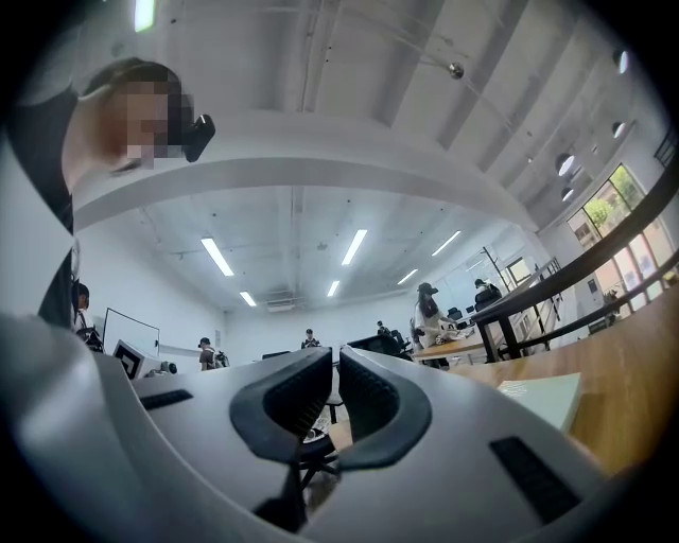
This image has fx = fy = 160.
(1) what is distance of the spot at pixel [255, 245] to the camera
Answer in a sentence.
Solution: In camera coordinates, the spot at pixel [255, 245] has a depth of 3259mm.
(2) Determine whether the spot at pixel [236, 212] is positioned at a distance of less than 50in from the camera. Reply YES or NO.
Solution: NO
